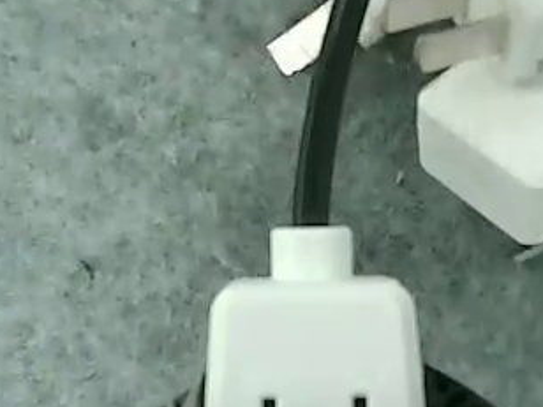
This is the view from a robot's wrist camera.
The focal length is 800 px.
[request] So how far away from us is the spot at (x=131, y=106) in this picture? Use millimeters. Leave out the unit.
[reply] 134
[request] In this picture, how far from the camera is the spot at (x=156, y=277)? Use millimeters. Leave out the unit.
[reply] 138
[request] So how far away from us is the spot at (x=23, y=129) in this picture? Use millimeters. Leave out the unit.
[reply] 133
[request] Distance of the spot at (x=535, y=374) from the lens? Use millimeters. Leave out the unit.
[reply] 145
[request] Would you say the spot at (x=231, y=122) sits under 63 mm away from the camera?
[reply] nope
